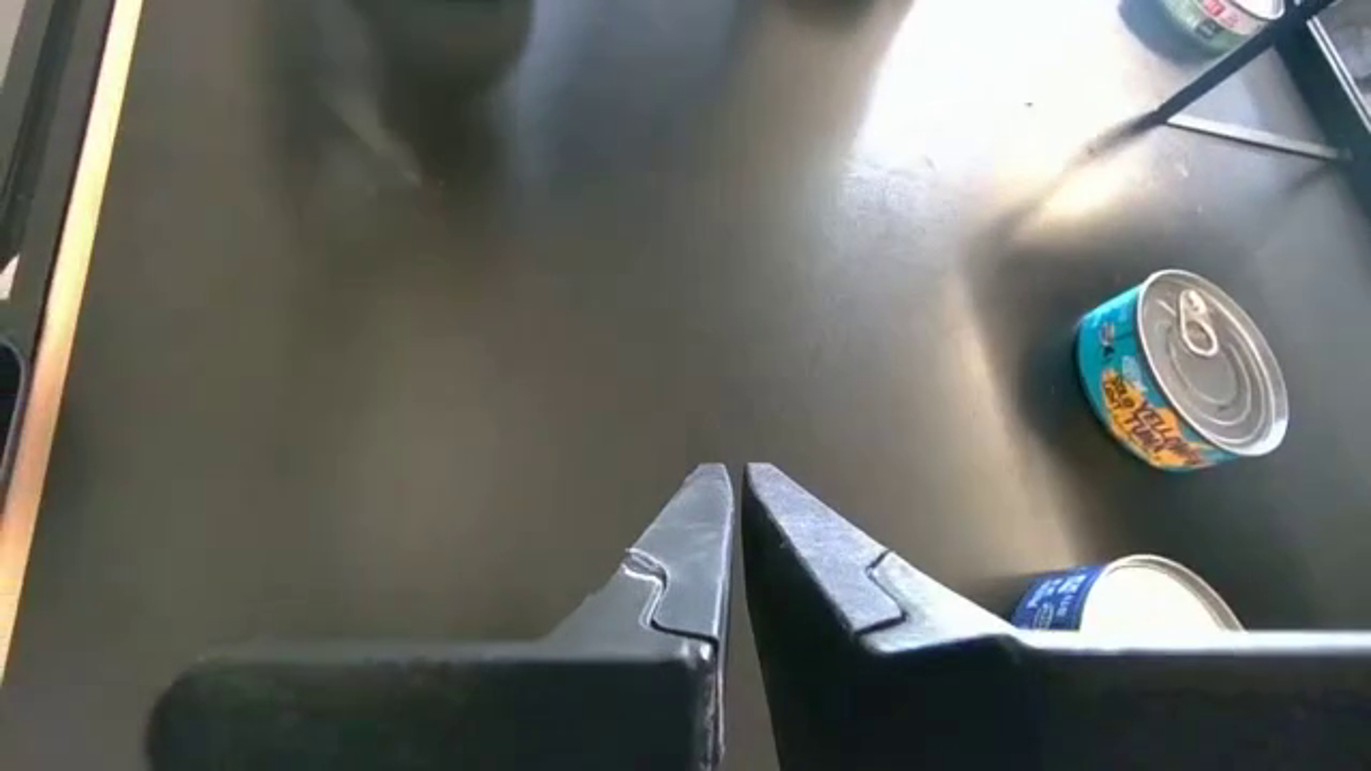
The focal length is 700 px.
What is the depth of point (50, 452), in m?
0.17
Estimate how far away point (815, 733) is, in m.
0.07
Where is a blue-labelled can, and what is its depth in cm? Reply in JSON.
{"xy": [1183, 382], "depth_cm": 28.8}
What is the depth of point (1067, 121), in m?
0.39
